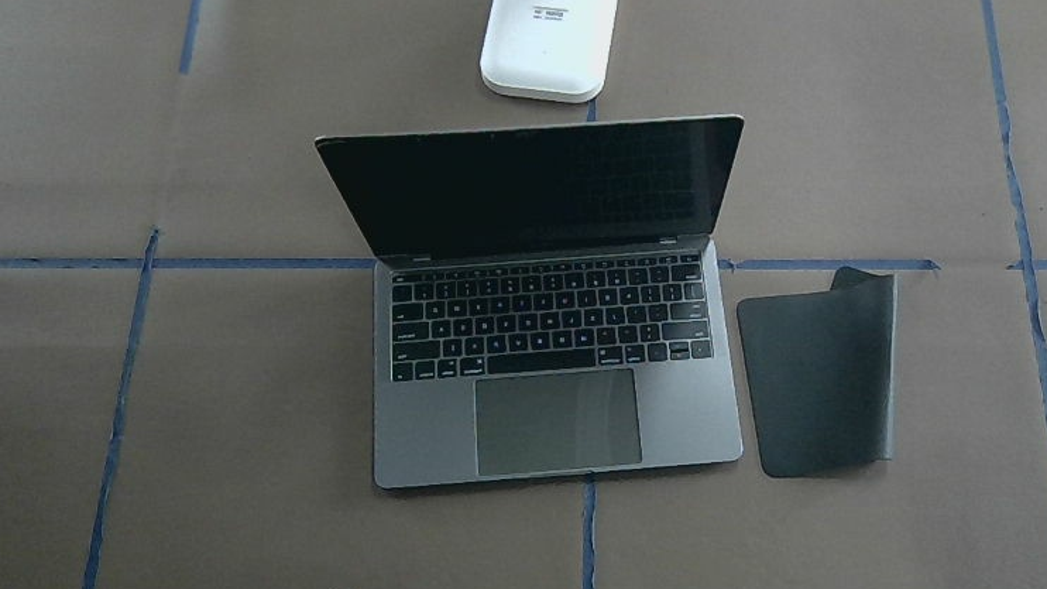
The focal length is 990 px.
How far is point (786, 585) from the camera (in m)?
0.794
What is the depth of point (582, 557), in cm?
80.3
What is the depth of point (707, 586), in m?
0.797
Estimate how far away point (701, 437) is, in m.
0.829
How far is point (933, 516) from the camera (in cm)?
82.0
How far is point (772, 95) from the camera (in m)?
0.969
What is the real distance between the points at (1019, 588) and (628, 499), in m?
0.323
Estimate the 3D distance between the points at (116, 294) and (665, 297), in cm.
49.2
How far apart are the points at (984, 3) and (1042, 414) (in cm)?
44.4
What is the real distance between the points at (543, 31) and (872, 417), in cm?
48.9
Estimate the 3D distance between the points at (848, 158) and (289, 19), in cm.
57.0
